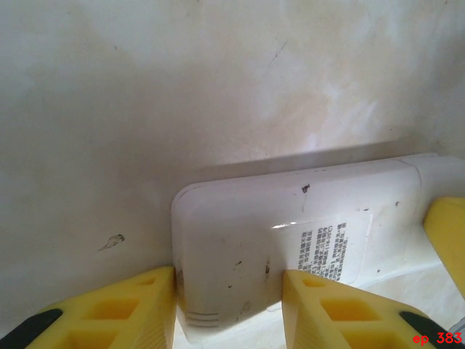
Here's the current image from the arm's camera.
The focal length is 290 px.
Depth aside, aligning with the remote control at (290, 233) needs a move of 0.7 inches right and 0.8 inches up.
